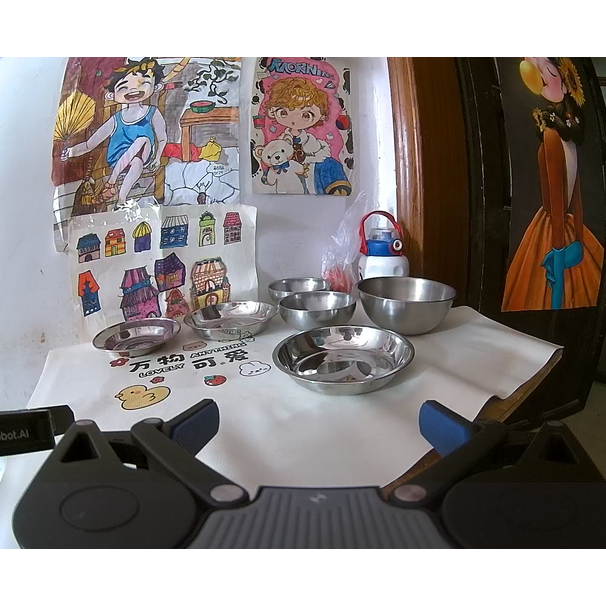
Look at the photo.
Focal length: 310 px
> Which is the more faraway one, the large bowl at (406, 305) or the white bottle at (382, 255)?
white bottle
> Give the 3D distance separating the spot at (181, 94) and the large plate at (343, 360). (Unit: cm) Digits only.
58.4
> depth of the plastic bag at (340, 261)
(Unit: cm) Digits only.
63.3
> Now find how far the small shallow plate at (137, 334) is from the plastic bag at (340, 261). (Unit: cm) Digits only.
42.3
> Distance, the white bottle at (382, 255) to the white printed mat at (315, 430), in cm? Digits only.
46.3
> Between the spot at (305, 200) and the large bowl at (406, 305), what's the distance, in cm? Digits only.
37.4
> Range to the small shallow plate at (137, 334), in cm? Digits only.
51.4
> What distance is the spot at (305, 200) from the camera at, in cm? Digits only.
68.0
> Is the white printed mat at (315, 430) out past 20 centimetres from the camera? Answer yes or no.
yes
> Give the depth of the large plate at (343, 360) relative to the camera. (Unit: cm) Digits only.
39.7
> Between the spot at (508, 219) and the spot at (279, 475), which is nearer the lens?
spot at (279, 475)
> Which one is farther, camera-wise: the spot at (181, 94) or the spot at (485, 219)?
spot at (485, 219)
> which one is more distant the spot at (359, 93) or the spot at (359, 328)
spot at (359, 93)
